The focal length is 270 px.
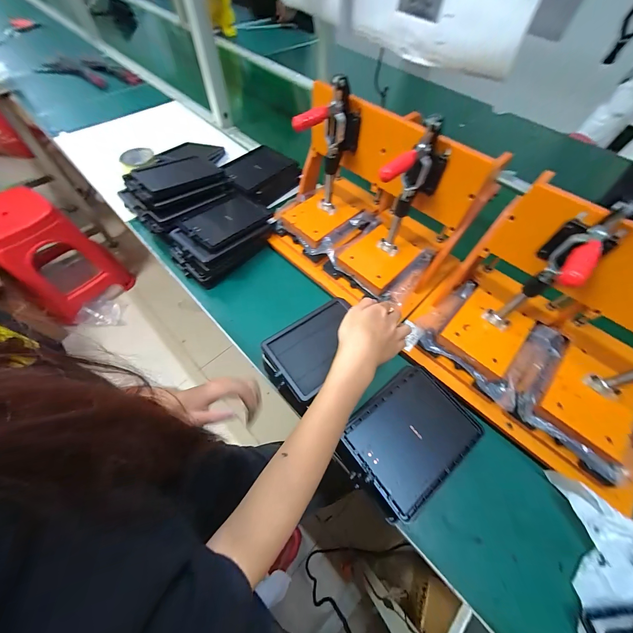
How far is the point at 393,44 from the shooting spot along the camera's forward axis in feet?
1.401

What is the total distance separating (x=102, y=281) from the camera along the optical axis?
51.81 inches

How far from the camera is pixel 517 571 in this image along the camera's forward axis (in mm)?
340

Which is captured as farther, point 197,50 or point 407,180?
point 197,50

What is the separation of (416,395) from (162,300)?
1424mm

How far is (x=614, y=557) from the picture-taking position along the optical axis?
0.333 m

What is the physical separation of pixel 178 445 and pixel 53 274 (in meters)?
1.779

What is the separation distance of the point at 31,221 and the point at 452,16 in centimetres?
144.3

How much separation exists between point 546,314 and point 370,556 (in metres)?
0.962

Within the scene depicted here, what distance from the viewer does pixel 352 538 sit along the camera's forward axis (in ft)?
3.006

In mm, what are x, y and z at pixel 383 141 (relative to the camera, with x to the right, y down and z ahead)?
(108, -282, 434)

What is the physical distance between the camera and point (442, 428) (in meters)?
0.358

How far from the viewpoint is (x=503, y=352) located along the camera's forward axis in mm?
420

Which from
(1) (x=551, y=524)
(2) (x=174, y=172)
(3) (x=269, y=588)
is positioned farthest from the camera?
(2) (x=174, y=172)

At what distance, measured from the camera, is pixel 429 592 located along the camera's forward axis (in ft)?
2.585

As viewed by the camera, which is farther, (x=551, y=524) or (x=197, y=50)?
(x=197, y=50)

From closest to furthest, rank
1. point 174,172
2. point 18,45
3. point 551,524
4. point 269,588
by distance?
point 551,524 → point 269,588 → point 174,172 → point 18,45

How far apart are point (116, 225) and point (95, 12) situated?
1.359 metres

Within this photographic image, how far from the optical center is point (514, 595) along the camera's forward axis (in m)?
0.328

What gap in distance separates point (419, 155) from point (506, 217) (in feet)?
0.490

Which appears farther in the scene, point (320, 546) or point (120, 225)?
point (120, 225)

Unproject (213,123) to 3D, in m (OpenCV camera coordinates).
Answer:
(-0.339, -0.634, 0.886)

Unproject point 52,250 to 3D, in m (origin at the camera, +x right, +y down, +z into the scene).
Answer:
(-1.378, -0.345, 1.410)
